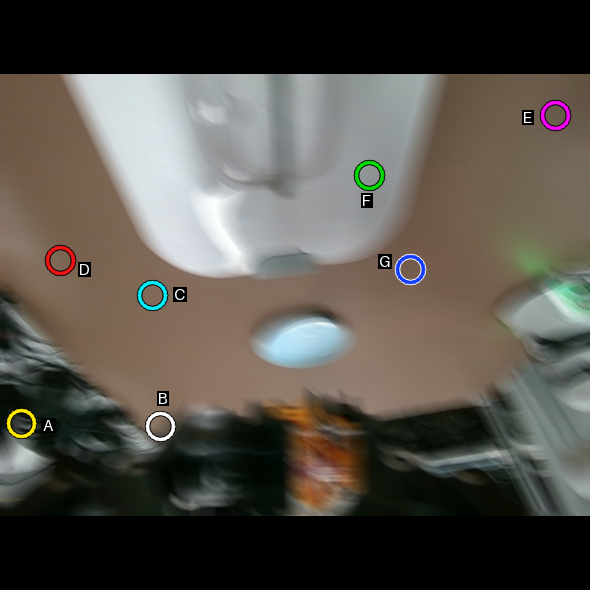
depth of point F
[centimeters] 29.8
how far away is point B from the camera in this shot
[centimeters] 105.4
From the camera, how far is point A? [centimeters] 83.3
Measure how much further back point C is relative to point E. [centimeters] 14.3
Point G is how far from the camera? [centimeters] 64.9
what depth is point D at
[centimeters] 50.9
